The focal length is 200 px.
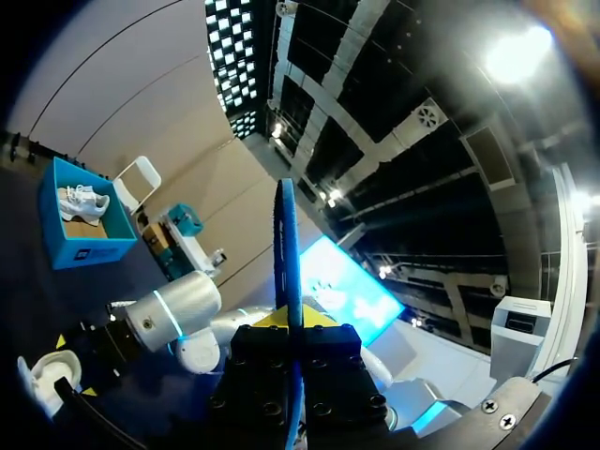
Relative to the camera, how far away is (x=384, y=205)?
5533 millimetres

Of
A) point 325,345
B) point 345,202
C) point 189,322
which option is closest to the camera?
point 325,345

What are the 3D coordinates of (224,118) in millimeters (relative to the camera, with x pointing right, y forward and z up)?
(-988, 2244, 1501)

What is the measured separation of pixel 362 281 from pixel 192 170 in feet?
8.16

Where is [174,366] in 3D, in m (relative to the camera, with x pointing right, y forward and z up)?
(-0.426, 0.466, -0.472)

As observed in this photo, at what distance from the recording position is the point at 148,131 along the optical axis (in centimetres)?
153.6

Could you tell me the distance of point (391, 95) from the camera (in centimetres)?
314.3

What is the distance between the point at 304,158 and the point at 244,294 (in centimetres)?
609.8

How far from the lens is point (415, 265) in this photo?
5.75 meters

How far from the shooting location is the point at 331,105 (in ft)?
14.97

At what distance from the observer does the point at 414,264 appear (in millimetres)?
5747

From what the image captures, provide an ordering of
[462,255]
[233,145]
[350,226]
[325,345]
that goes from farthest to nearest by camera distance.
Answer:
1. [350,226]
2. [462,255]
3. [233,145]
4. [325,345]

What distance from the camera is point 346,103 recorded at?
13.696 feet

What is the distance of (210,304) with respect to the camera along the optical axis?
0.33 metres

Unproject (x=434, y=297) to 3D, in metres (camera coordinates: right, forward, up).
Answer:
(5.057, 5.761, -2.509)

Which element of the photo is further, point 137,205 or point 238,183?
point 238,183

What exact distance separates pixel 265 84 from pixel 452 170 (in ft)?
21.00

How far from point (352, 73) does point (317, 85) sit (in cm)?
127.4

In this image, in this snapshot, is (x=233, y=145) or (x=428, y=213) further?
(x=428, y=213)

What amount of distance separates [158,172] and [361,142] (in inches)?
182.49

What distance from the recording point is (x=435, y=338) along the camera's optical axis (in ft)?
6.24

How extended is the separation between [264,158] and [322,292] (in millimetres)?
7270

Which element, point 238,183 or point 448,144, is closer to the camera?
point 238,183
